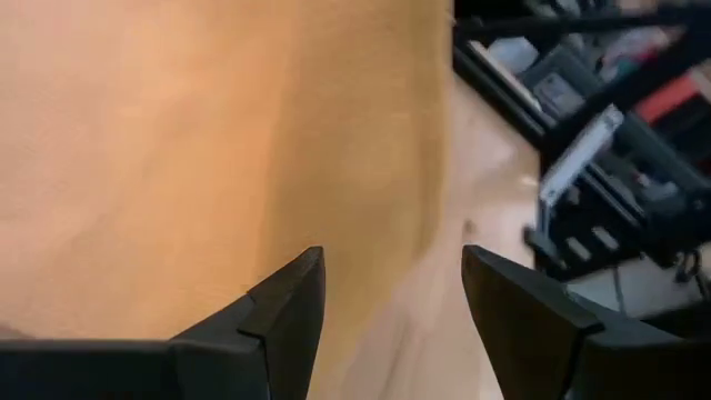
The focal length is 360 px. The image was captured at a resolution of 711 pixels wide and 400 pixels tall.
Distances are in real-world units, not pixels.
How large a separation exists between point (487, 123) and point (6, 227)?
0.51 meters

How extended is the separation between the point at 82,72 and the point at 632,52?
557 mm

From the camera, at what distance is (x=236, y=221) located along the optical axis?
21.2cm

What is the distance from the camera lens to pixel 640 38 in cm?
41.7

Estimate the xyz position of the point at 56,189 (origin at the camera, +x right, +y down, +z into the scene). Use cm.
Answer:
(-14.5, -0.7, 17.1)

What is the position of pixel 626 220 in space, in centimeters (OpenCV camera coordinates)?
(41.3, 2.7, 55.0)

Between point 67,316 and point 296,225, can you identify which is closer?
point 67,316

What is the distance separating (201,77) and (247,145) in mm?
63

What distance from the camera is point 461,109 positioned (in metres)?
0.49

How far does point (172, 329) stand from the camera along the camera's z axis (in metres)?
0.17

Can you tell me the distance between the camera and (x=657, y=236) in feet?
1.80

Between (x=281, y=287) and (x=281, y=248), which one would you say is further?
(x=281, y=248)

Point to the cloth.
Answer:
(391, 267)

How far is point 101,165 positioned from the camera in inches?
7.42

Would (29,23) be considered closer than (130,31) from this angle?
Yes

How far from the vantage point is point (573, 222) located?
0.57 meters

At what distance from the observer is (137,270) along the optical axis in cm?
17.3

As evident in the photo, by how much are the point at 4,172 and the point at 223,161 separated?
0.330ft
